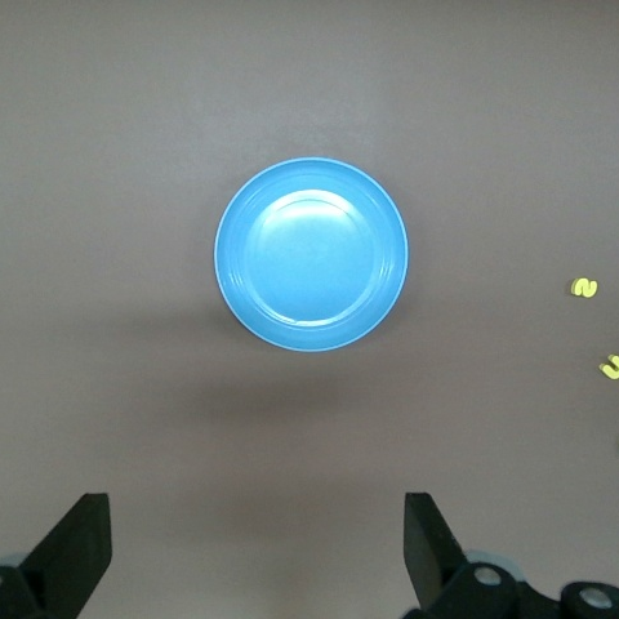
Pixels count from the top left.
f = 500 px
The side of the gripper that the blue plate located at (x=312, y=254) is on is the right.
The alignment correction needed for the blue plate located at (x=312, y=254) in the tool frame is 0.033 m to the right and 0.093 m up.
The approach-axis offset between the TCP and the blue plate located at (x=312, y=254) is 0.370 m.
